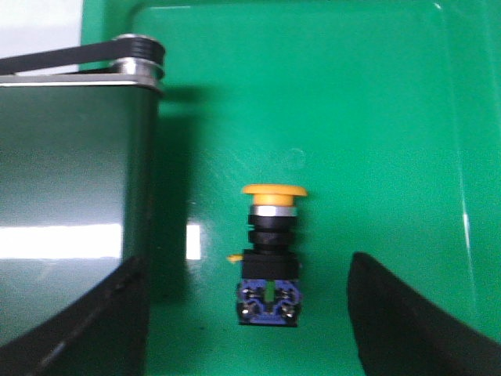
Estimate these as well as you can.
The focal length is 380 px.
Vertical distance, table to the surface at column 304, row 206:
0.00 metres.
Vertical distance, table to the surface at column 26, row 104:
0.07 metres.
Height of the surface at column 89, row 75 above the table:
0.07 metres.
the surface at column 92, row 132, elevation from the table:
0.07 metres.
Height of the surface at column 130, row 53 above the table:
0.07 metres.
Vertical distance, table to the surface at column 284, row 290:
0.03 metres.
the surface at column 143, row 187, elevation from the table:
0.06 metres.
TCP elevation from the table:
0.13 metres.
